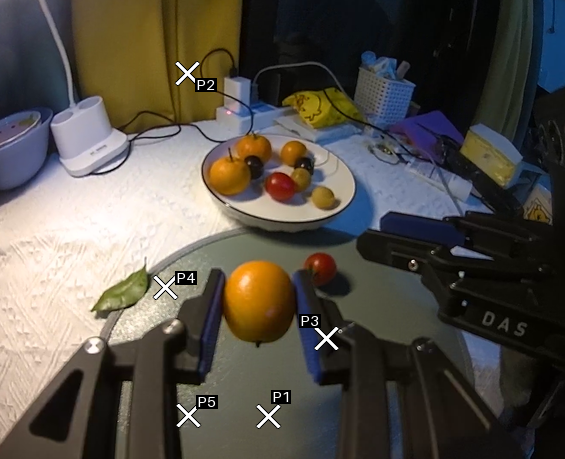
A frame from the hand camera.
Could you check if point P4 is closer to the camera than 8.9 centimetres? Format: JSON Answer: {"estimate": false}
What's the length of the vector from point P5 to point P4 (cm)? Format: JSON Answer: {"estimate_cm": 10.5}
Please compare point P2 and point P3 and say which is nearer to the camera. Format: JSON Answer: {"estimate": "point P3"}
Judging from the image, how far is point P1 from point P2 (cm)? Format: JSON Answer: {"estimate_cm": 45.4}
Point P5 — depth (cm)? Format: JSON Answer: {"estimate_cm": 13.2}
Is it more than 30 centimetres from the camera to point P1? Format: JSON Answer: {"estimate": false}
